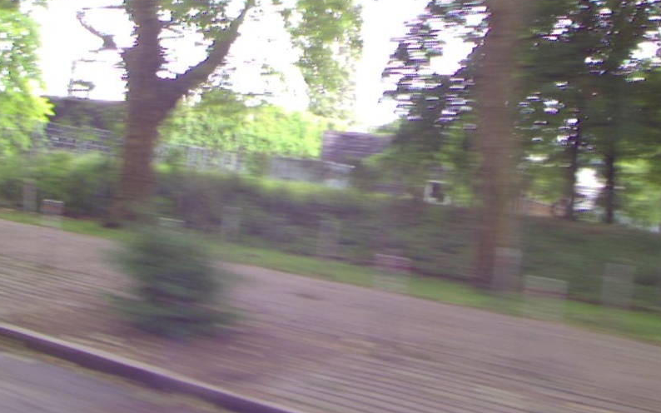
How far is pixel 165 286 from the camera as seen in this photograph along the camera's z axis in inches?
302

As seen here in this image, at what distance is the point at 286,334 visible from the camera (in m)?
8.76

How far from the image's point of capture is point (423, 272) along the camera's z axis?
1562cm

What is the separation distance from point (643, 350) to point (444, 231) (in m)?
8.51

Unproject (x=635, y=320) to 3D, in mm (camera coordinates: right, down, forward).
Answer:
(4598, 1666, 12757)

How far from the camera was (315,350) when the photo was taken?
824 centimetres

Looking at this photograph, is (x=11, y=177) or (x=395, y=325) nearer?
(x=395, y=325)

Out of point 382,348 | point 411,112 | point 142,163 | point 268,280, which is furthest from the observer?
point 411,112

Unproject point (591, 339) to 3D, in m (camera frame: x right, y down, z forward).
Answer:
(3.39, 1.67, 10.96)

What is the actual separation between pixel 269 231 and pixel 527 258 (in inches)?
223

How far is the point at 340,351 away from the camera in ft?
27.3

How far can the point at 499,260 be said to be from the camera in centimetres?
1372

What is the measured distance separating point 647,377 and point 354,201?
1151 cm

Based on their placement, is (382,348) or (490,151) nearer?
(382,348)

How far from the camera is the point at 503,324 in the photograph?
11.3 m

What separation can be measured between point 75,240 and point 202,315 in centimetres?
808

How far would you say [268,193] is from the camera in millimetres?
21560

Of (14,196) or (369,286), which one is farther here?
(14,196)

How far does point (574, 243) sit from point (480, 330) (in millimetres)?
8075

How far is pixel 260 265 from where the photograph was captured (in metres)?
14.5

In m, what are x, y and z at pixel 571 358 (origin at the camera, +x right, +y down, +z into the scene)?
(2.69, 1.64, 9.41)

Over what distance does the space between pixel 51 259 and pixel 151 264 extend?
4.96m

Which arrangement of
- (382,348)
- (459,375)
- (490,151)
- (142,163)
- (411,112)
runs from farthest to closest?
(411,112) → (142,163) → (490,151) → (382,348) → (459,375)
